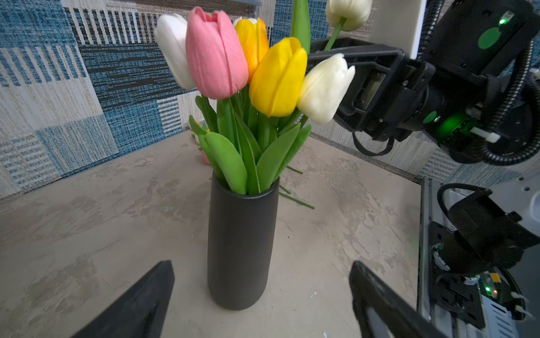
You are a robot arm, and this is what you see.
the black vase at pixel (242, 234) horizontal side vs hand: left
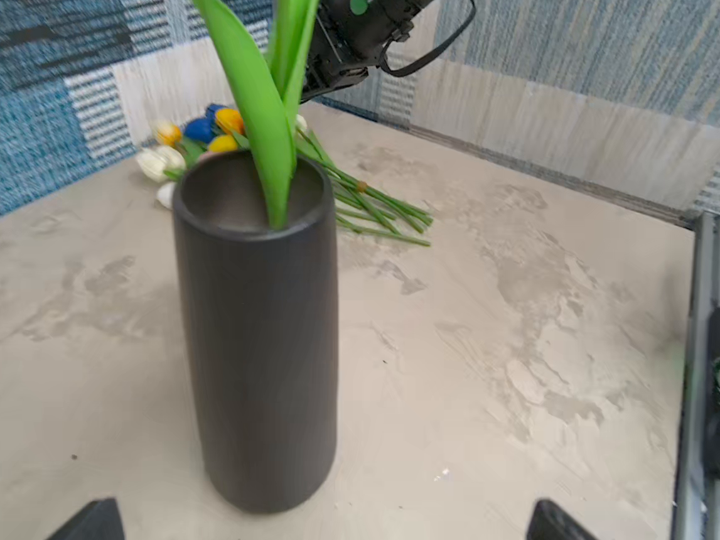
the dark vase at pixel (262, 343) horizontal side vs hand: left
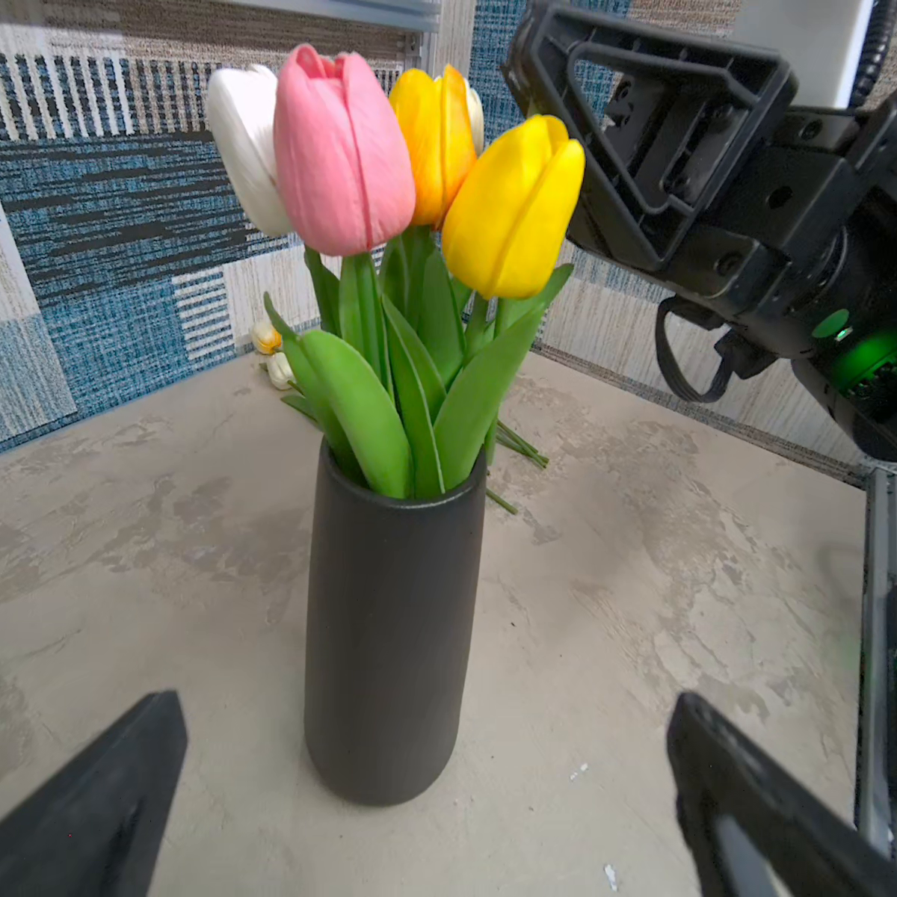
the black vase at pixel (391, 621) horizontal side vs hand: left
